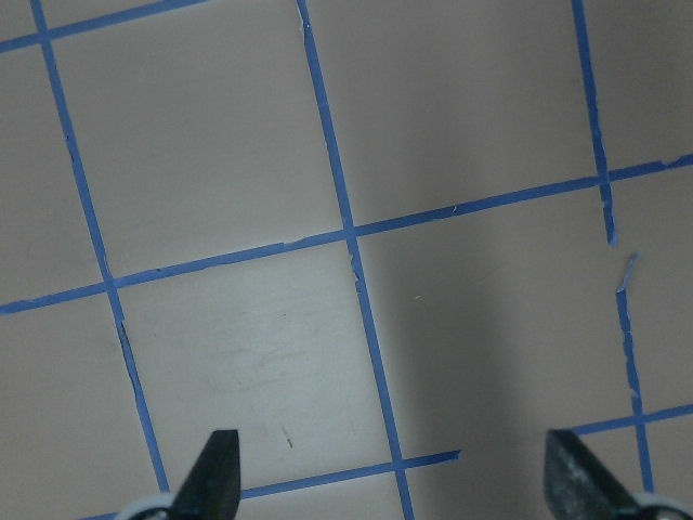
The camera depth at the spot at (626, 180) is 18.4 in.
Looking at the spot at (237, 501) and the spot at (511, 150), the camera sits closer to the spot at (237, 501).
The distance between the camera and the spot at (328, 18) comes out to 18.1 in.
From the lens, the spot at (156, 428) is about 20.1 in away.
